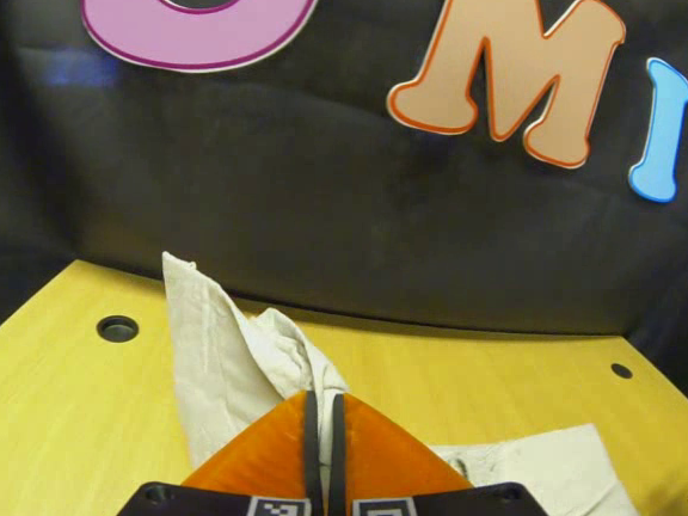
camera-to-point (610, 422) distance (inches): 16.3
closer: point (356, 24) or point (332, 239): point (356, 24)
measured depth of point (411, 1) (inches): 11.9
